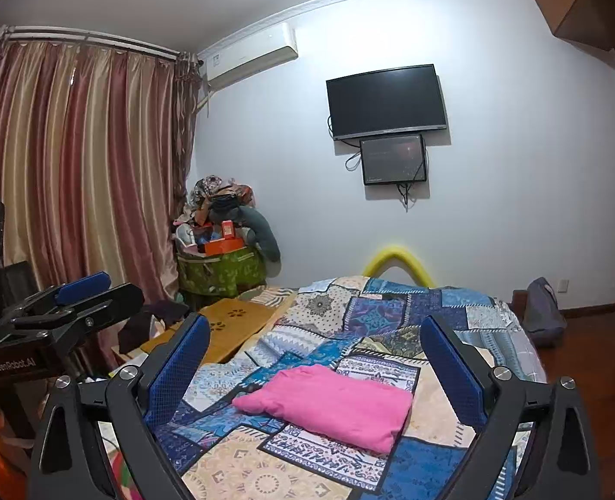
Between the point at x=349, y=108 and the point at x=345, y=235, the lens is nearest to the point at x=349, y=108.
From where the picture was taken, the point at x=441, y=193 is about 1.46 m away.
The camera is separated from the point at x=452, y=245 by 1.49 m.
